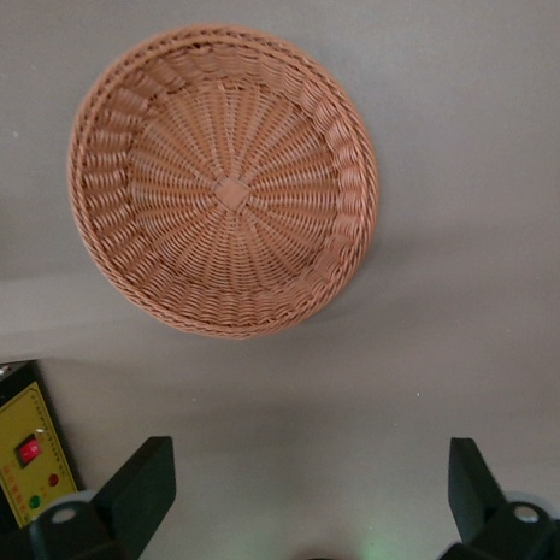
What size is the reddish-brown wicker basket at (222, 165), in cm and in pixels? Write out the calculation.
Physical size ≈ 28.8 cm
Opposite edges: (109, 67), (335, 293)
Size in the image = √((335 − 109)² + (293 − 67)²) = 320 px
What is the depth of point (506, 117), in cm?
48.1
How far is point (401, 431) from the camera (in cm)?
59.0
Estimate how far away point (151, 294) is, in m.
0.48
